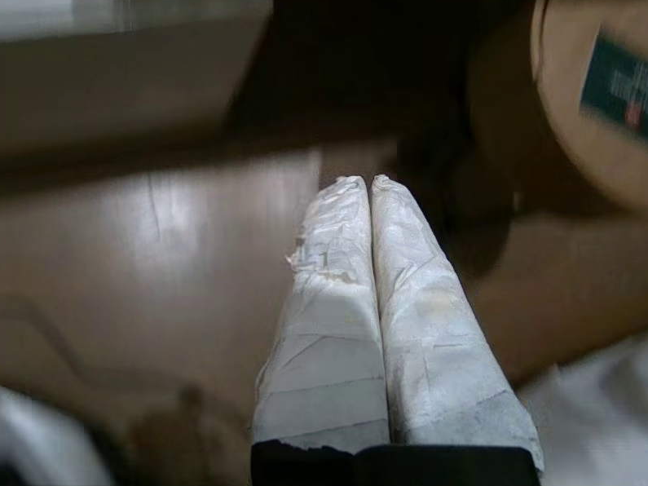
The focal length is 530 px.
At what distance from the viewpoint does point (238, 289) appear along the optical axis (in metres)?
1.09

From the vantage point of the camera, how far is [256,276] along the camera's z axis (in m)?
1.10

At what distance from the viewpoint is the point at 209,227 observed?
108.2cm

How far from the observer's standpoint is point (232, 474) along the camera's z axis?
1.04 metres

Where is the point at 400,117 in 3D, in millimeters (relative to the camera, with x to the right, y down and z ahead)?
(182, -299, 1239)

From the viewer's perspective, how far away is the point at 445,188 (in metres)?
1.26

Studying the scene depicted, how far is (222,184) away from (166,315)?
0.29 metres

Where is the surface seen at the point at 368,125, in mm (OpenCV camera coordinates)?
(102, -273, 1212)

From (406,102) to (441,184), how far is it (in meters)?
0.21

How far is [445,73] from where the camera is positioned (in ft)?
4.22

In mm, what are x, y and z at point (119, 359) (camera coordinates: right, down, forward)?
(-390, 220, 1010)

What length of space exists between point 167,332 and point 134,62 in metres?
0.61

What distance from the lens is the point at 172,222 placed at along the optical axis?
41.77 inches

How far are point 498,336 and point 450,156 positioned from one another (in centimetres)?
44.5

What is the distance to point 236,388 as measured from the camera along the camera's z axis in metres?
1.07

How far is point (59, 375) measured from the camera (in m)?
0.98

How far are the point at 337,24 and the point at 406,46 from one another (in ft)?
0.58

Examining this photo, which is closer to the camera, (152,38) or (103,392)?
(152,38)

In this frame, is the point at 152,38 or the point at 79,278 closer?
the point at 152,38

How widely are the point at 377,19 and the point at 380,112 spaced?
0.23m

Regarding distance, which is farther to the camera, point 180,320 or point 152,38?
point 180,320
